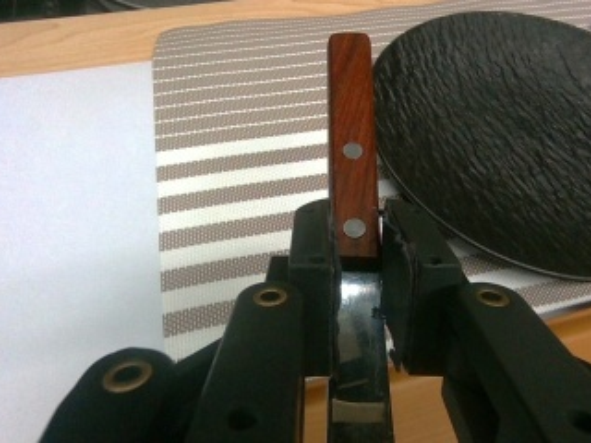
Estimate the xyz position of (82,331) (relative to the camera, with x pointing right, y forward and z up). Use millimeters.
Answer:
(-99, 191, -51)

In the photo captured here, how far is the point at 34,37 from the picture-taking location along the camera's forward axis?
1.092ft

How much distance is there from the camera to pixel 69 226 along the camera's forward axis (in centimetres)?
22.1

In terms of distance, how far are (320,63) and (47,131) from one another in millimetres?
183

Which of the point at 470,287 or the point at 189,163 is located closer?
the point at 470,287

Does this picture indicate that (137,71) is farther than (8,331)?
Yes

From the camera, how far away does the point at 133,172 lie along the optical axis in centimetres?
23.9

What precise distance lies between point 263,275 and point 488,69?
208 millimetres

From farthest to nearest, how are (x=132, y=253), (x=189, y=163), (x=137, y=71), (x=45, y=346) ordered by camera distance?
(x=137, y=71) → (x=189, y=163) → (x=132, y=253) → (x=45, y=346)

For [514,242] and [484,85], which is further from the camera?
[484,85]

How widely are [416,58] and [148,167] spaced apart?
0.18 meters

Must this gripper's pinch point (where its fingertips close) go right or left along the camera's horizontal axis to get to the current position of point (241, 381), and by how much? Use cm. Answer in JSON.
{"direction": "left", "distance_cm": 2.4}

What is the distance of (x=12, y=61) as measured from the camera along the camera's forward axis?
31.7 cm

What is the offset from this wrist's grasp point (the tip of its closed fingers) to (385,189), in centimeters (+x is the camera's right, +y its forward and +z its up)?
(3.6, 11.8, 2.6)

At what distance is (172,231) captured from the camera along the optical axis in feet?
0.72

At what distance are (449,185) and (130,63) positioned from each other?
23.2cm

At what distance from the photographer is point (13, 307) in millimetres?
198

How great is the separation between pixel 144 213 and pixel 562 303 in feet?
0.73

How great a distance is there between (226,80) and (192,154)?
0.07 metres

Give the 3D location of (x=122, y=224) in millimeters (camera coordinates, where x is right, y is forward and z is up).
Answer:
(-92, 221, -1)

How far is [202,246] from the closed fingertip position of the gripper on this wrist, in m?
0.12

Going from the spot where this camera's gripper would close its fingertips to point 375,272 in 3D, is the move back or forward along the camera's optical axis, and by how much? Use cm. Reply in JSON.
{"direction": "back", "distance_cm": 2.2}

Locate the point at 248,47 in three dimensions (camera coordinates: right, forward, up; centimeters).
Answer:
(-3.4, 29.9, 12.9)

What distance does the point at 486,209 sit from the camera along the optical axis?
0.21 meters

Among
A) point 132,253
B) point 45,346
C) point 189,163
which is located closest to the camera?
point 45,346

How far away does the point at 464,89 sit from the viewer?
0.843 feet

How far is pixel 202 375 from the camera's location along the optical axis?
6.9 centimetres
